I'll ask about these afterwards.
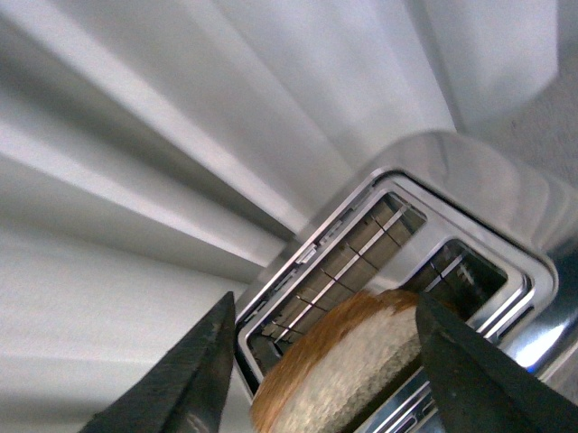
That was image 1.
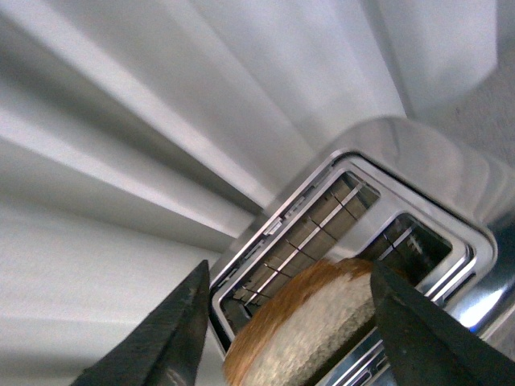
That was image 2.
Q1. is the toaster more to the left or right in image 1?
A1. Right.

